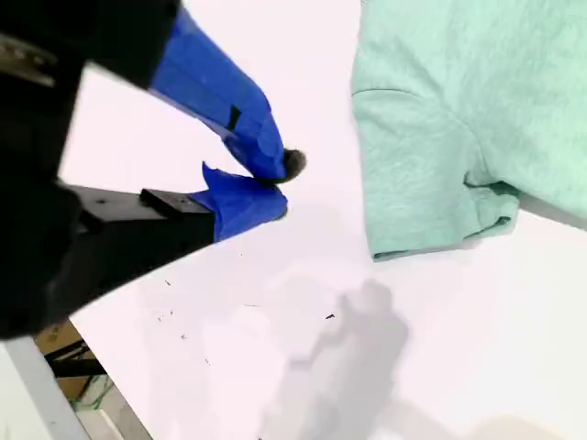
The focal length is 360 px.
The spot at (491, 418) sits 14.6 centimeters from the camera.
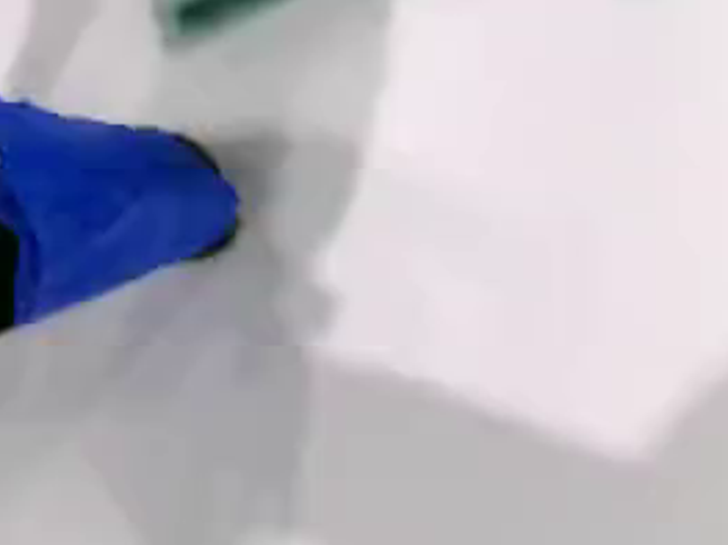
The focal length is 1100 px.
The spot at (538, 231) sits 8.0 centimeters from the camera.
